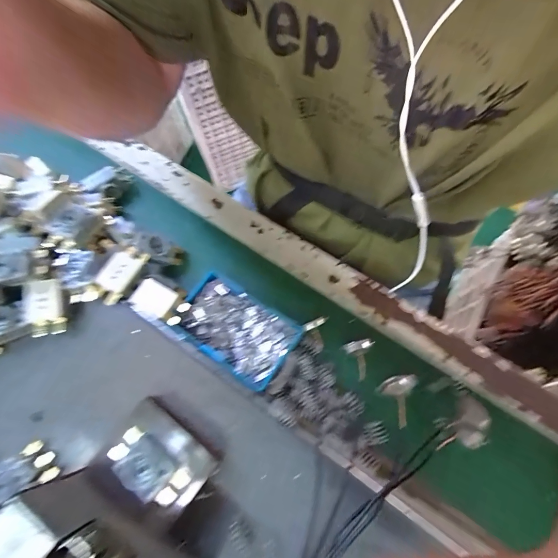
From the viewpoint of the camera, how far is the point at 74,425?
0.260 m

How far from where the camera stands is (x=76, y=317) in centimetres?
28.9

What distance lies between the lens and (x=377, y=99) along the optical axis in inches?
8.43

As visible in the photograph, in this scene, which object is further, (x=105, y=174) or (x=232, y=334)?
(x=105, y=174)

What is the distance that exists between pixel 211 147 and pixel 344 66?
91.6 centimetres

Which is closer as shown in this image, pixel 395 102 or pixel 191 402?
pixel 395 102

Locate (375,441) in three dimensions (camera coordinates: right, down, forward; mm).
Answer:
(88, 148, 263)

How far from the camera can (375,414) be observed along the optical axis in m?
0.274

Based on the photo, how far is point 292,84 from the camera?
0.244m

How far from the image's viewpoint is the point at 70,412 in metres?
0.265

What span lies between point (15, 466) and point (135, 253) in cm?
20.1

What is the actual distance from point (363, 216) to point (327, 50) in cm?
15.9

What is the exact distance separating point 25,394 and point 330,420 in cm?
27.7

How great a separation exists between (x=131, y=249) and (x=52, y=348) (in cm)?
11.7

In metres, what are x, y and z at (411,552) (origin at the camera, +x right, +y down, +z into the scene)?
(0.102, 0.210, 0.216)

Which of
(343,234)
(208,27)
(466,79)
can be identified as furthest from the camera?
(343,234)

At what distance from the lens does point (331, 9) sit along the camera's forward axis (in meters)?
0.191

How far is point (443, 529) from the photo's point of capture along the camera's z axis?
0.230m

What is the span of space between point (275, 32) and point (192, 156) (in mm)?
1158

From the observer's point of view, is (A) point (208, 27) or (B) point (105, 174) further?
(B) point (105, 174)

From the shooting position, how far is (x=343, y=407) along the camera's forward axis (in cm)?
27.3

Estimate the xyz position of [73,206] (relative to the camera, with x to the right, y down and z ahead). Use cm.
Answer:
(-20.7, -7.2, 31.7)

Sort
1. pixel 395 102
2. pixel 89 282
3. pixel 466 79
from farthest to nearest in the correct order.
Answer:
pixel 89 282
pixel 395 102
pixel 466 79
